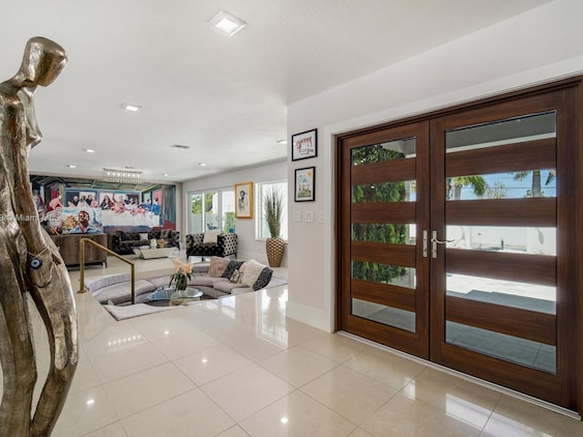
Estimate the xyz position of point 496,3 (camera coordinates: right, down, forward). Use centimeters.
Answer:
(126, -132, 187)

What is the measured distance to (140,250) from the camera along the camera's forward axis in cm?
860

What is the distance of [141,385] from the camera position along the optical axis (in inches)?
82.2

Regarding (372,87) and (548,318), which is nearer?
(548,318)

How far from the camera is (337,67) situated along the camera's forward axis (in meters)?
2.65

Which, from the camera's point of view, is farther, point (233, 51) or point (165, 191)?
point (165, 191)

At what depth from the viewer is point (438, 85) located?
7.70 ft

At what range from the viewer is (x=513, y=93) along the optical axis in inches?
80.2

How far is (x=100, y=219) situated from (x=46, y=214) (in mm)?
1385

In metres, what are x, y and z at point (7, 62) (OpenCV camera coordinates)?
(-2.37, -1.30, 2.48)

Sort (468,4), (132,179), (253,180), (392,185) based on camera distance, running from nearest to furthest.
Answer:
1. (468,4)
2. (392,185)
3. (253,180)
4. (132,179)

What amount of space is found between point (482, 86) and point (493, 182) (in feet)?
2.22

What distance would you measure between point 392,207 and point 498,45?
4.41 ft

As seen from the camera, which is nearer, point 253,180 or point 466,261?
point 466,261

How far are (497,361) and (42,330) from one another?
4.12 m

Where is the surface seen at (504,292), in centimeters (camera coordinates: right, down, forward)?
(148, 51, 211)

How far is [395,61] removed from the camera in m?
2.55

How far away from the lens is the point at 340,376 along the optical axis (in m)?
2.26

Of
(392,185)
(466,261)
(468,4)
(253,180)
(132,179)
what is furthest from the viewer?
(132,179)

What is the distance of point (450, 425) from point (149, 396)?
1.87 metres

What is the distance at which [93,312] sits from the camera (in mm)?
3577

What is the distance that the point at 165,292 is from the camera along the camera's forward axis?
4.92 meters

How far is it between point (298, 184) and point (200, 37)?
1.69 meters
